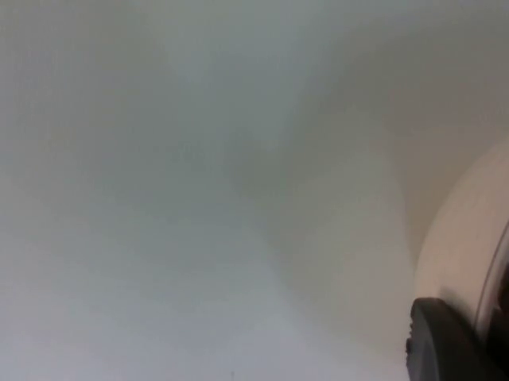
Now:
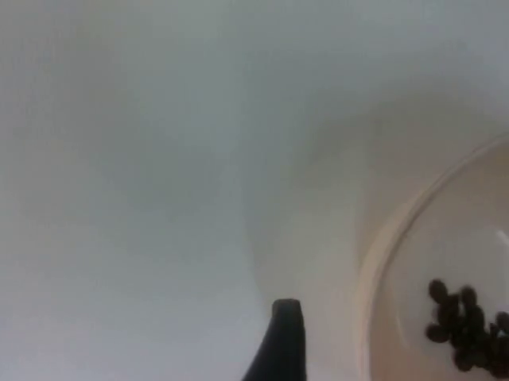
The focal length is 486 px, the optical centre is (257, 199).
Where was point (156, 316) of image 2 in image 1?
[140, 285]
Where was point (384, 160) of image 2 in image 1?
[433, 91]
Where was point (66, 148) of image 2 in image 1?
[15, 68]
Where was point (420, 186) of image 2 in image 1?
[476, 125]
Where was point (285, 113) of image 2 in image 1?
[306, 25]
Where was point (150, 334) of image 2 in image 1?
[133, 307]
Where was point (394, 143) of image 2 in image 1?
[448, 68]
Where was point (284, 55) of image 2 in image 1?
out of view
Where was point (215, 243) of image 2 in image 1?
[213, 196]
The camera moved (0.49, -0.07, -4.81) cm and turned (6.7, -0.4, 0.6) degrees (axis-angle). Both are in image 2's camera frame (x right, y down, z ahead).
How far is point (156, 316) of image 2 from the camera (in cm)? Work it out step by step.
Same point in image 1: (140, 285)
Lens distortion: small
With the camera's turn undone = (140, 285) rotated by (-6.7, 0.4, -0.6) degrees = (142, 346)
Parallax in y = 346 − 316 = 30 px
Pixels from centre = 346 − 199 = 147 px
Depth = (focal length × move down − pixels from centre × move ahead) / parallax = (486 × (-0.07) − 147 × (-4.81)) / 30 = (-34.02 − (-707.07)) / 30 = 673.05 / 30 = 22.4 cm
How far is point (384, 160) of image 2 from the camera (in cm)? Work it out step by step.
Same point in image 1: (433, 91)
Lens distortion: small
With the camera's turn undone = (433, 91) rotated by (-6.7, 0.4, -0.6) degrees = (433, 147)
Parallax in x = 433 − 384 = 49 px
Pixels from centre = 433 − 257 = 176 px
Depth = (focal length × move right − pixels from centre × move ahead) / parallax = (486 × 0.49 − 176 × (-4.81)) / 49 = (238.14 − (-846.56)) / 49 = 1084.7 / 49 = 22.1 cm
